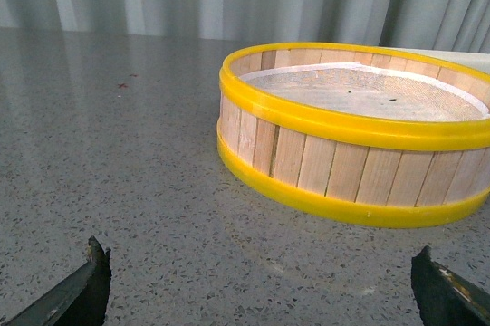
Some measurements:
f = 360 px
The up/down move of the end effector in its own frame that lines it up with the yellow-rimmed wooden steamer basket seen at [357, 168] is 2.1 cm down.
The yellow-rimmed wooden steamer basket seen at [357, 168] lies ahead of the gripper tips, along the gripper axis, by 10.5 cm.
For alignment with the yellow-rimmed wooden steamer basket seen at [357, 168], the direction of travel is right.
